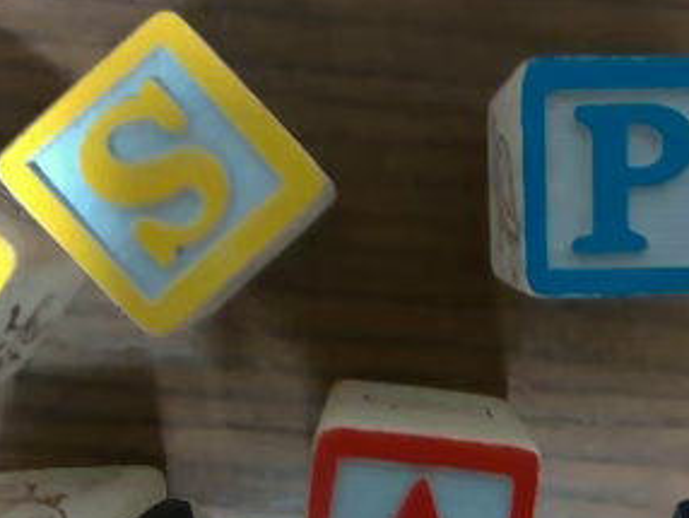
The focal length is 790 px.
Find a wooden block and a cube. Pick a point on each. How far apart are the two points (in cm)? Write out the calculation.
Wooden block: pixel (422, 507), depth ≈ 9.9 cm
Cube: pixel (620, 128), depth ≈ 9.8 cm
Difference in the image plane ≈ 5.4 cm
Depth difference = 9.9 - 9.8 = 0.1 cm
Straight-line distance = sqrt(difference in the image plane^2 + depth difference^2) = sqrt(5.4^2 + 0.1^2) = 5.4 cm
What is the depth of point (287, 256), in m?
0.127
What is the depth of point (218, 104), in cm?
9.6
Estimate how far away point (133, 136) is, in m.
0.095
